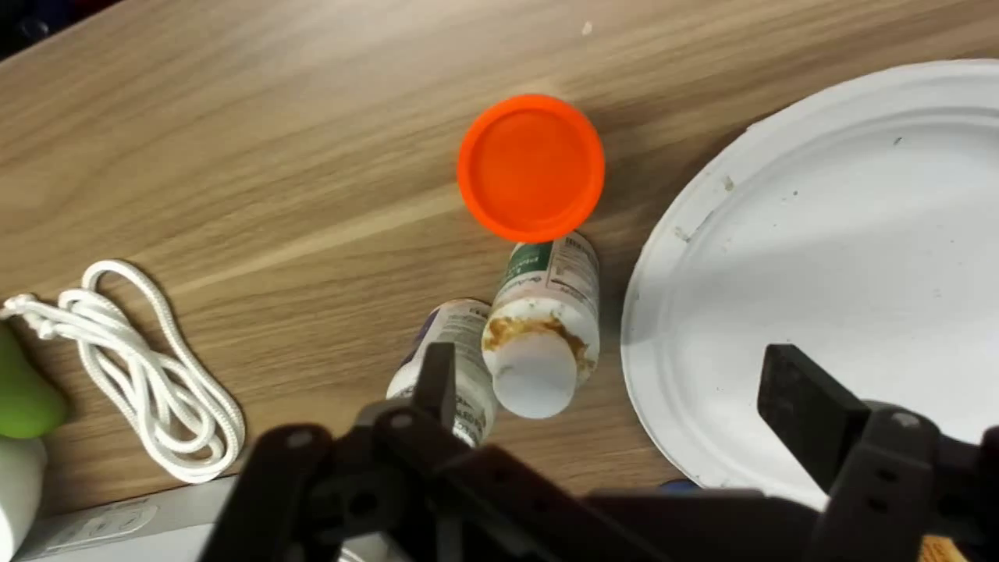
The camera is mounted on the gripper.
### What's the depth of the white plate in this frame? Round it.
24 cm.

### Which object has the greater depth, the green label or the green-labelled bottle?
The green-labelled bottle.

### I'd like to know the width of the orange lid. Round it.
5 cm.

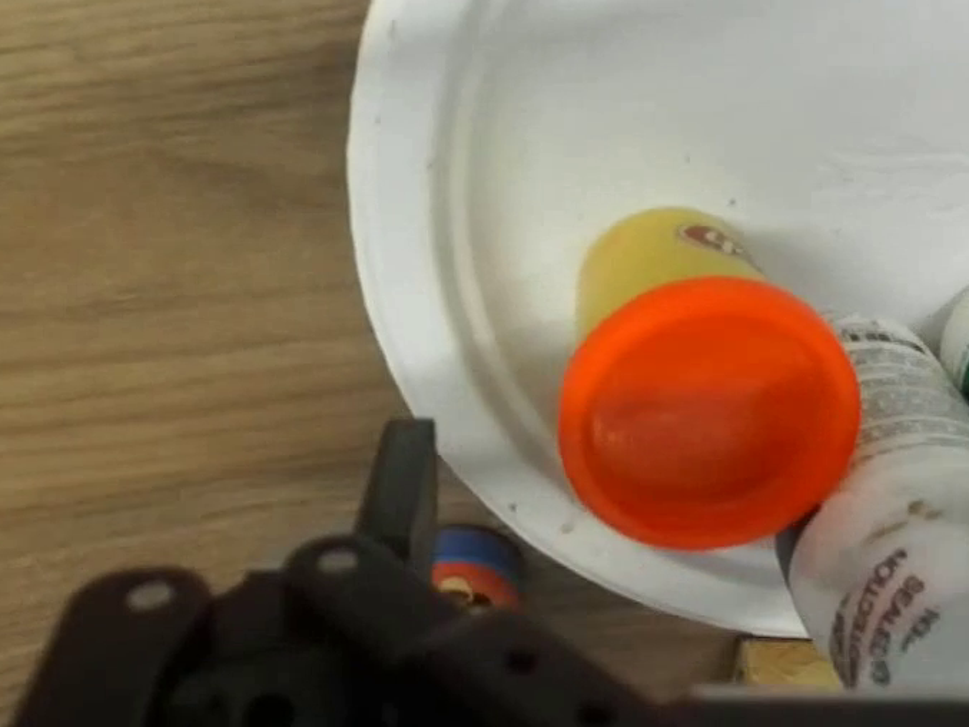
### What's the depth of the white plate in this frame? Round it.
20 cm.

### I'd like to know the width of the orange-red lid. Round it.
5 cm.

